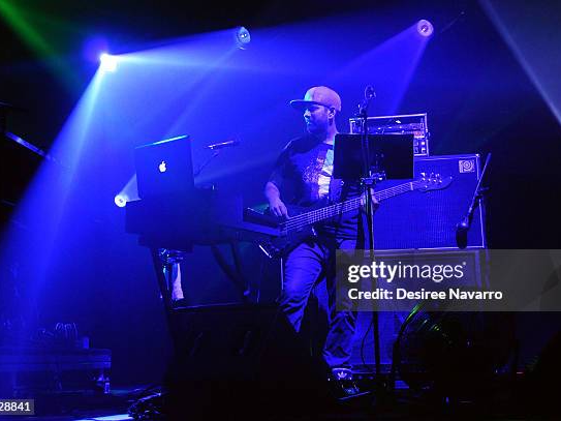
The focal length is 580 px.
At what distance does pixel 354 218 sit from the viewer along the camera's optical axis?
4.14 metres

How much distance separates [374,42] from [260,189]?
6.31 ft

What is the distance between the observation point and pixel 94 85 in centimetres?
635

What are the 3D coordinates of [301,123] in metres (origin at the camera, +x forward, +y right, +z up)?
(6.13, 0.22, 0.92)

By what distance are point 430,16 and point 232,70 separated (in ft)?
6.85

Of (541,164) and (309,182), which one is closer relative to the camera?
(309,182)

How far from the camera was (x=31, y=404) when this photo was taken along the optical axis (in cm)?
341

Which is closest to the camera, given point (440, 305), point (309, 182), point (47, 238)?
point (440, 305)

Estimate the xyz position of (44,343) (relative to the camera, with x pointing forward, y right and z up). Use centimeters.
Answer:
(443, -182, -103)

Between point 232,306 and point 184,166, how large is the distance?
796 mm

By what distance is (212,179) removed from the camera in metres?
6.03

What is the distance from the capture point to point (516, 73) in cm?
555

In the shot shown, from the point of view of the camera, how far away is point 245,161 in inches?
238

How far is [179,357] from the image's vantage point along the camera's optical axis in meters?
2.92

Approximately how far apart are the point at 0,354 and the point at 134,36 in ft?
11.9

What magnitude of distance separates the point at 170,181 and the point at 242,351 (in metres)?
1.01

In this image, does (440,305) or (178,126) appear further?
(178,126)

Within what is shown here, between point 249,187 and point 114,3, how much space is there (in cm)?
224

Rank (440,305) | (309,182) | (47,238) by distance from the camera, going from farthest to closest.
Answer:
(47,238) → (309,182) → (440,305)

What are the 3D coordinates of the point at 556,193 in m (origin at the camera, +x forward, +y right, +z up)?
(5.33, 2.55, 0.15)

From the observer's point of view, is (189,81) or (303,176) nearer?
(303,176)

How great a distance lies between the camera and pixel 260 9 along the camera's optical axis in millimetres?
5851

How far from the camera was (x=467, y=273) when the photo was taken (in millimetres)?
4383
